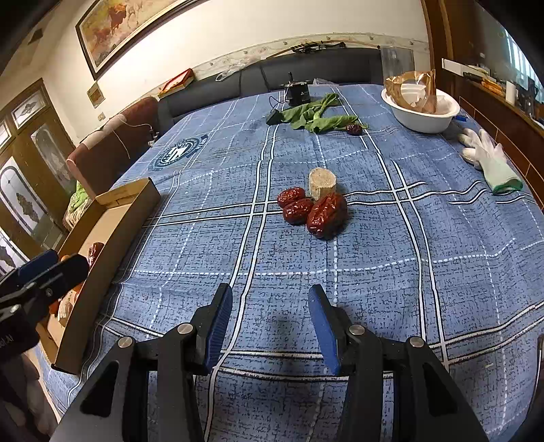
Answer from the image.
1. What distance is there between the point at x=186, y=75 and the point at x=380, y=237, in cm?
That's roughly 174.1 centimetres.
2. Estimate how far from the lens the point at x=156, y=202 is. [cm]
I'd estimate 28.9 centimetres.
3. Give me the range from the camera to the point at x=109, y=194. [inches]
The depth is 12.3 inches.
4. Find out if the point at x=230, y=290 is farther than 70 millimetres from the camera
Yep.
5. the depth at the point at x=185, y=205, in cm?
About 26.4 centimetres from the camera.
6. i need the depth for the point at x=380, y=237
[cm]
I'd estimate 16.1 centimetres.
